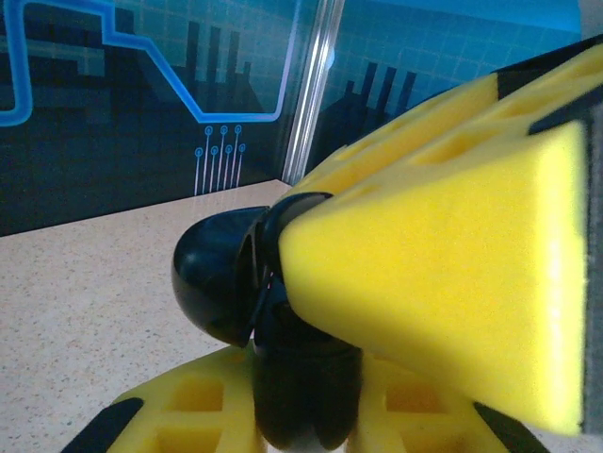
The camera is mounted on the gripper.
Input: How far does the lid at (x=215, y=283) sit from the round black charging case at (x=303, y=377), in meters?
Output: 0.02 m
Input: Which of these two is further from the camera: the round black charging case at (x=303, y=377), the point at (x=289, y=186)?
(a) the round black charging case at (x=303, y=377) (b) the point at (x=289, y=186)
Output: (b) the point at (x=289, y=186)
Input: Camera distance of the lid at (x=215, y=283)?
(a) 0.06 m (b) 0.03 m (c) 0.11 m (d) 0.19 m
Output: (a) 0.06 m
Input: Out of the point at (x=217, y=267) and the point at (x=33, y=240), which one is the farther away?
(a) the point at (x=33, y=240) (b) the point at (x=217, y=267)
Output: (a) the point at (x=33, y=240)
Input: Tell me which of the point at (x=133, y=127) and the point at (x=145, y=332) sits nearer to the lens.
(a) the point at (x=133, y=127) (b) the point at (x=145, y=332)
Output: (b) the point at (x=145, y=332)
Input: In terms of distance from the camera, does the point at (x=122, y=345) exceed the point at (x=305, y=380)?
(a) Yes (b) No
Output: (a) Yes
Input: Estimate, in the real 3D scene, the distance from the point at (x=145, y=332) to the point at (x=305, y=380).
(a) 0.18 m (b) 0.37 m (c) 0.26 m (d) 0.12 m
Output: (b) 0.37 m
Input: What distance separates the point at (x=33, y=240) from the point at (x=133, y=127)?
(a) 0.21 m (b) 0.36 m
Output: (a) 0.21 m
